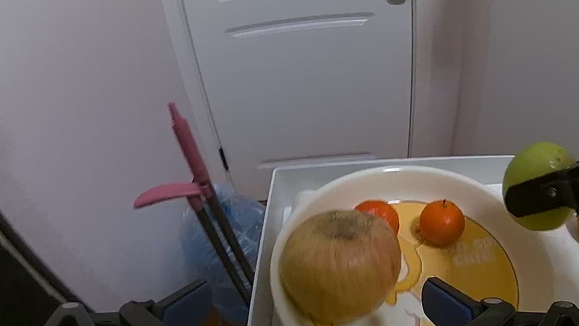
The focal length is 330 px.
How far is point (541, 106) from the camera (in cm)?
61.5
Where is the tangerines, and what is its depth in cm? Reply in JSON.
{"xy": [442, 222], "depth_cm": 23.8}
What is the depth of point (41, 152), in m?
0.444
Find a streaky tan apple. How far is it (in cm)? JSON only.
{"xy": [341, 266], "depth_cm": 17.2}
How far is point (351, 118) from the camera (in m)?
1.208
